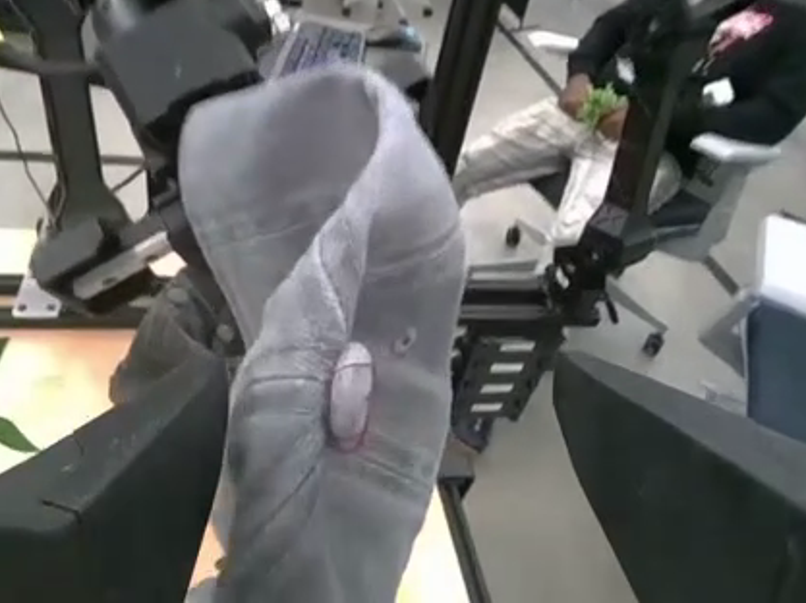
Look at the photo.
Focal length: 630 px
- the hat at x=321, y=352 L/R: left
